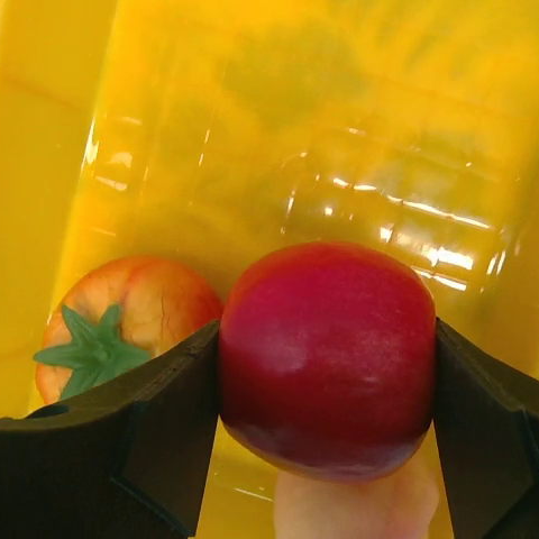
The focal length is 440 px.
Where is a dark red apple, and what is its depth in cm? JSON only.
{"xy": [328, 354], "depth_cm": 11.2}
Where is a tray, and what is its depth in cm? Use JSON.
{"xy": [341, 135], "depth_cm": 21.7}
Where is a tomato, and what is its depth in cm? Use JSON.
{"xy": [129, 320], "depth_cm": 16.4}
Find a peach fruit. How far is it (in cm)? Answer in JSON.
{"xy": [353, 508], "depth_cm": 16.2}
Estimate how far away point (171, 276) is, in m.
0.171
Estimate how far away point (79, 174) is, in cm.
22.1
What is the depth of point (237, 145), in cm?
21.9
